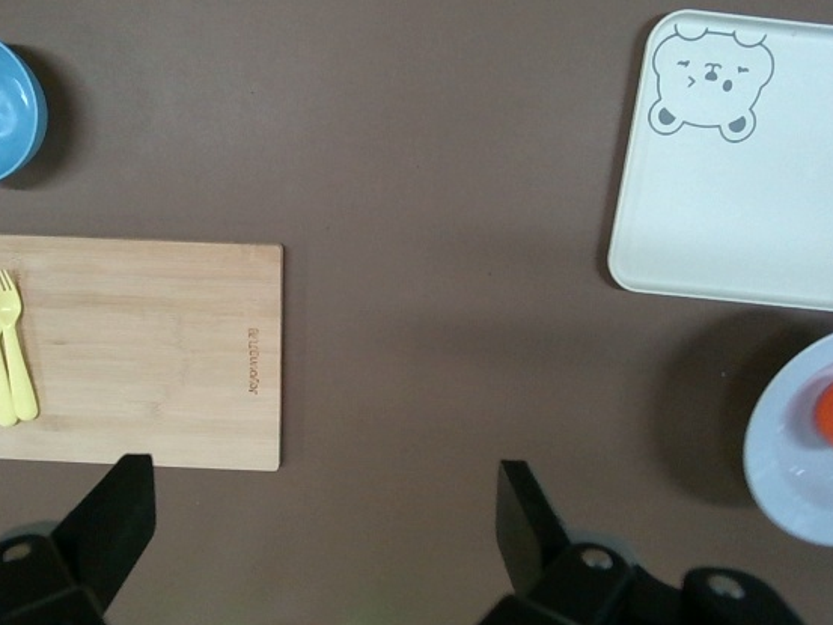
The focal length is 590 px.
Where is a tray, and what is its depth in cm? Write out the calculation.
Location: (728, 208)
Opposite edges: (722, 298), (750, 16)
Size in the image = sqrt((750 - 722)**2 + (298 - 16)**2) = 283 px
Physical size ~ 27.0 cm
Depth = focal length * physical size / size in the image = 590 * 27.0 / 283 = 56.3 cm
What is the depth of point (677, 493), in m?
0.63
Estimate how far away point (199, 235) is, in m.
0.57
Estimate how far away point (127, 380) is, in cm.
59.1
